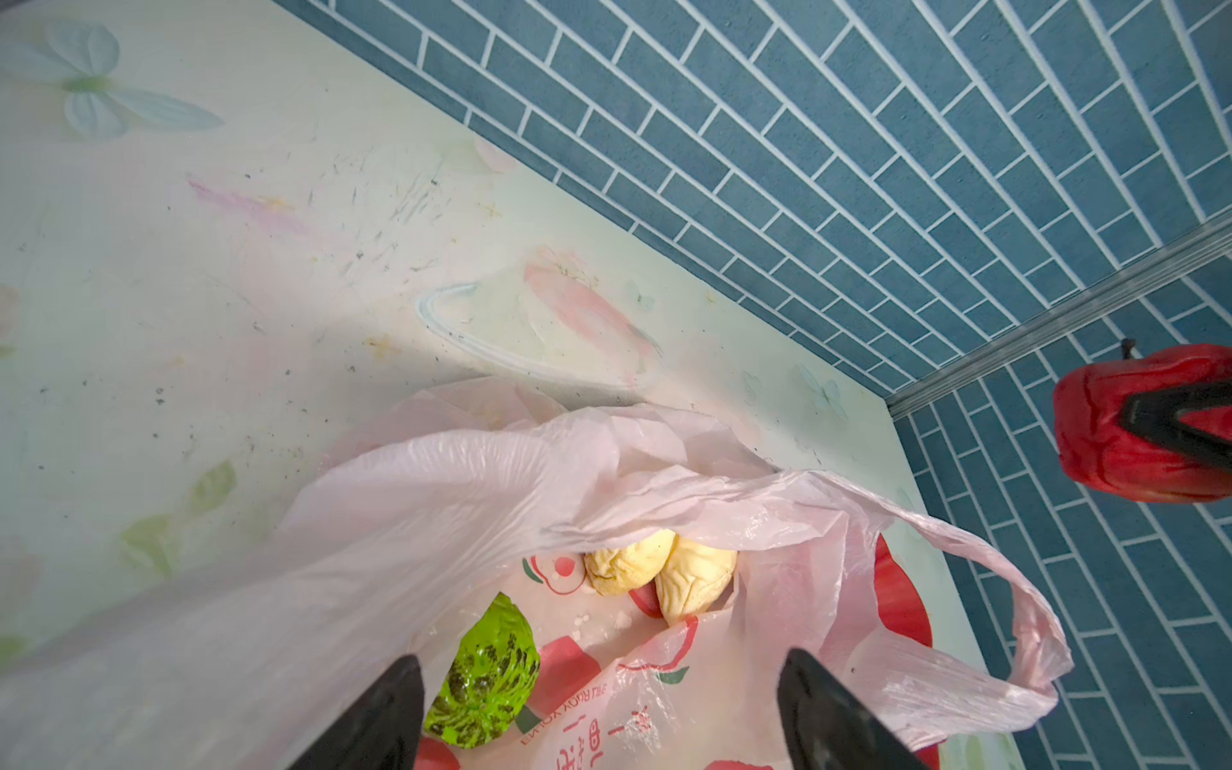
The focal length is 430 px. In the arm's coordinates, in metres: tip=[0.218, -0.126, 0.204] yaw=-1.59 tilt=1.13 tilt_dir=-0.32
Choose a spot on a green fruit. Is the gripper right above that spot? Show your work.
Green fruit: at (486, 672)
Going straight down, the gripper lands at: (398, 704)
Error right in the picture ≈ 0.025 m
Error up in the picture ≈ 0.010 m
Picture right, in the arm's axes = (cos(yaw), sin(yaw)) = (cos(-1.59), sin(-1.59)) = (-0.019, -1.000)
Picture up, in the arm's axes = (-sin(yaw), cos(yaw)) = (1.000, -0.019)
Move = error right × picture right + error up × picture up = 0.025 × (-0.019, -1.000) + 0.010 × (1.000, -0.019) = (0.010, -0.025) m
Target = tip + move = (0.218, -0.126) + (0.010, -0.025) = (0.228, -0.151) m
Distance to move = √(0.010² + (-0.025)²) = 0.027 m
Lined up (within 0.02 m)? 0.027 ≥ 0.02, so no
